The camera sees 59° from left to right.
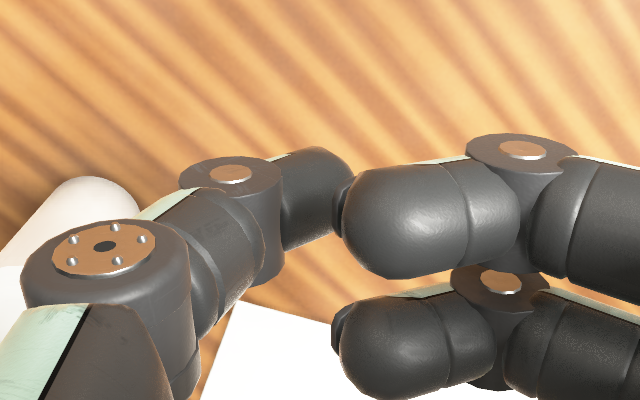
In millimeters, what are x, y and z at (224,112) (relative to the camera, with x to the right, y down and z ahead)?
(-50, -46, 298)

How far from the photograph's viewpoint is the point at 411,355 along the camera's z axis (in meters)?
0.108

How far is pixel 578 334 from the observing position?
108mm

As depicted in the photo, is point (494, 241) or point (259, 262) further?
point (259, 262)

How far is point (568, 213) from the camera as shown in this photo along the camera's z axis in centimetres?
9.6

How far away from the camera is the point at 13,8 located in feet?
0.888

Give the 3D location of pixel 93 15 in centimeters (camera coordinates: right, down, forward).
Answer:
(-11.0, -8.9, 27.4)

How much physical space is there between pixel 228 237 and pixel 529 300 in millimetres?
63

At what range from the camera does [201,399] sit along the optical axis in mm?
383

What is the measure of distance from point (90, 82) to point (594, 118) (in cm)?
26.8

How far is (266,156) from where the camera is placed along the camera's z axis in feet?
1.017

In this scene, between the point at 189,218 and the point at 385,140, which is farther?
the point at 385,140

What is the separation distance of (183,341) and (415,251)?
43mm

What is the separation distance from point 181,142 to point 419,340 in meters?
0.224

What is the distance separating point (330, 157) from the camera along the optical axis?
5.71 inches

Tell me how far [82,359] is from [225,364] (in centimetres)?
31.1

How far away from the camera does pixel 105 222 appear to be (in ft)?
0.344

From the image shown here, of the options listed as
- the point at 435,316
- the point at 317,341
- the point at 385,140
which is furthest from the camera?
the point at 317,341

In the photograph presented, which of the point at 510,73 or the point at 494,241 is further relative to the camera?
the point at 510,73

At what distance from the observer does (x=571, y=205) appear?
96 millimetres

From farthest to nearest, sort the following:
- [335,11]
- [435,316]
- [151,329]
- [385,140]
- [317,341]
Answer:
[317,341] → [385,140] → [335,11] → [435,316] → [151,329]

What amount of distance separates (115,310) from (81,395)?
0.054ft

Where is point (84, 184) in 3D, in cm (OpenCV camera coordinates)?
(-12.6, -0.8, 30.1)
